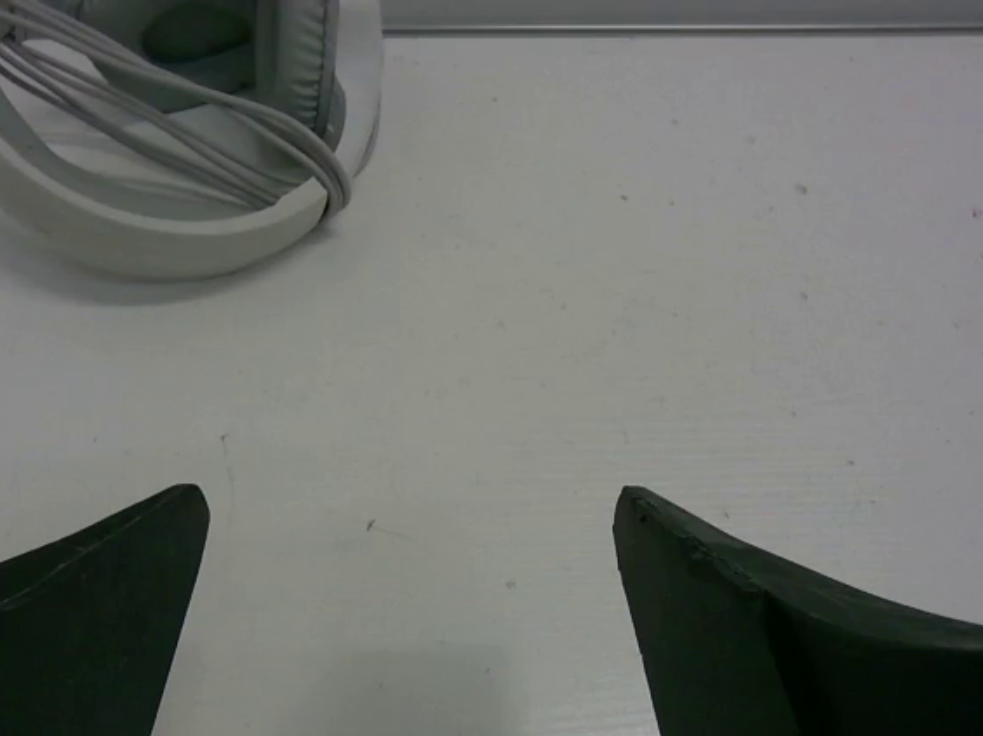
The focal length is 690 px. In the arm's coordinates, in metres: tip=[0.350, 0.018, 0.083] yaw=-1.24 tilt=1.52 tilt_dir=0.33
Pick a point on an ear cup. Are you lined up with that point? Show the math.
Ear cup: at (294, 33)
Going straight down, the gripper lands at: (411, 633)
Error right in the picture ≈ -0.053 m
Error up in the picture ≈ 0.234 m
Picture right, in the arm's axes = (cos(yaw), sin(yaw)) = (cos(-1.24), sin(-1.24)) = (0.325, -0.946)
Picture up, in the arm's axes = (-sin(yaw), cos(yaw)) = (0.946, 0.325)
Move = error right × picture right + error up × picture up = -0.053 × (0.325, -0.946) + 0.234 × (0.946, 0.325) = (0.204, 0.126) m
Goal = tip + move = (0.350, 0.018) + (0.204, 0.126) = (0.554, 0.144) m
Length of the move = √(0.204² + 0.126²) = 0.240 m
Lined up (within 0.02 m)? 0.240 ≥ 0.02, so no
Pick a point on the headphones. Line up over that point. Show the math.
Headphones: at (232, 108)
Going straight down, the gripper lands at: (411, 633)
Error right in the picture ≈ -0.080 m
Error up in the picture ≈ 0.208 m
Picture right, in the arm's axes = (cos(yaw), sin(yaw)) = (cos(-1.24), sin(-1.24)) = (0.325, -0.946)
Picture up, in the arm's axes = (-sin(yaw), cos(yaw)) = (0.946, 0.325)
Move = error right × picture right + error up × picture up = -0.080 × (0.325, -0.946) + 0.208 × (0.946, 0.325) = (0.171, 0.143) m
Goal = tip + move = (0.350, 0.018) + (0.171, 0.143) = (0.521, 0.161) m
Length of the move = √(0.171² + 0.143²) = 0.223 m
Lined up before the move (within 0.02 m)? 0.223 ≥ 0.02, so no
